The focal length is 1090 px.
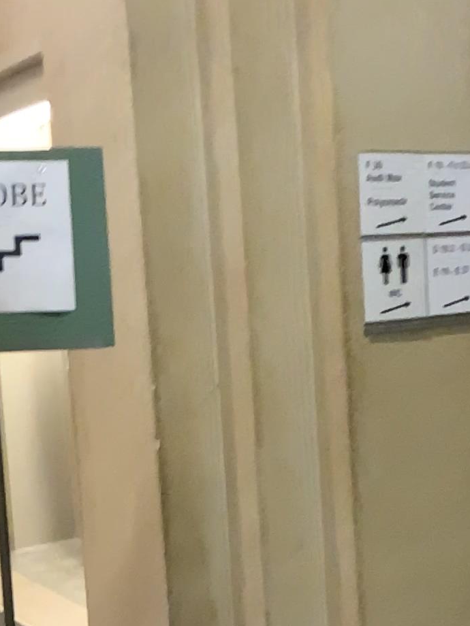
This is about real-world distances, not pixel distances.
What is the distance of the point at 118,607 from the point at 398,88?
1.57 metres

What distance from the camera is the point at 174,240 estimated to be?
9.25 ft

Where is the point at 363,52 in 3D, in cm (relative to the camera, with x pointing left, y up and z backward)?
(-32, 65, -275)

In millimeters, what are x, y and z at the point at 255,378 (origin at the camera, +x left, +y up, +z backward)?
(-54, -169, -2804)

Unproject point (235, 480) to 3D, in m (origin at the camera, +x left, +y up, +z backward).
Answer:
(0.00, -0.44, -2.83)

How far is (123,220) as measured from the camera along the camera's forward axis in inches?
115

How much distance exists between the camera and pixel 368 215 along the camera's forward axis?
2748 millimetres

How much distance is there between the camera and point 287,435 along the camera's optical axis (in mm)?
2822

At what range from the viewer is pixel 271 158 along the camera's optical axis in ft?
9.02

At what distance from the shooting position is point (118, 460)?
113 inches

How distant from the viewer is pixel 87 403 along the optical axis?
10.1 ft

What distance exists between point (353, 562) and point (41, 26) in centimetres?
169

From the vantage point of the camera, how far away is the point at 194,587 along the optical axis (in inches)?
114

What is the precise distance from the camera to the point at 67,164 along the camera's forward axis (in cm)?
222
